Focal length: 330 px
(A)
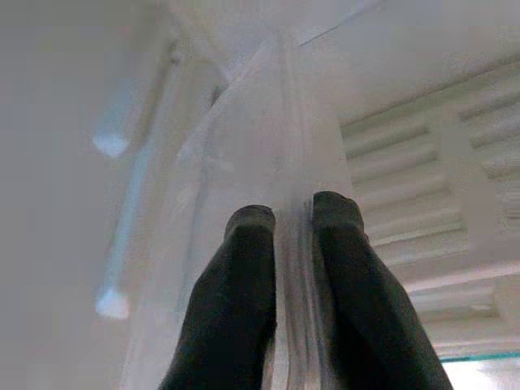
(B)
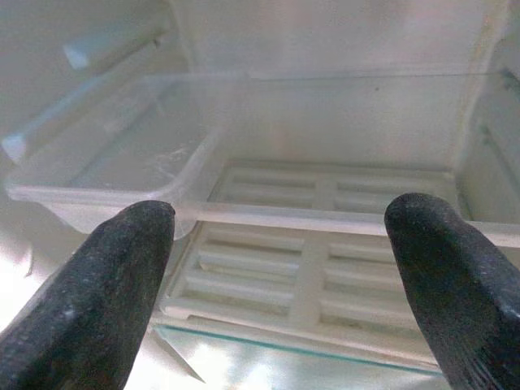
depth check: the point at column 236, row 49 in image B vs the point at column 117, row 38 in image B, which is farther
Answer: point at column 236, row 49 in image B
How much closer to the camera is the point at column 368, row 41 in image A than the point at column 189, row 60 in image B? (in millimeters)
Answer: 108
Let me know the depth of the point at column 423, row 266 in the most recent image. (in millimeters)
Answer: 80
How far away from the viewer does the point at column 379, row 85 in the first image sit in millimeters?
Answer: 303
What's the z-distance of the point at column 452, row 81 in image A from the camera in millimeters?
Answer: 297
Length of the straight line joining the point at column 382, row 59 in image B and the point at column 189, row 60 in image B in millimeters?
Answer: 214
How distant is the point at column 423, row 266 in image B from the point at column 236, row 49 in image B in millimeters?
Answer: 337
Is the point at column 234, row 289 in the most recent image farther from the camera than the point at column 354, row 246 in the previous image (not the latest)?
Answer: Yes.
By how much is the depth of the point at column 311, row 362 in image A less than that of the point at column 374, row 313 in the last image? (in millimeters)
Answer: 224
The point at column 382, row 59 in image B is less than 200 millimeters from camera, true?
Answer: No.
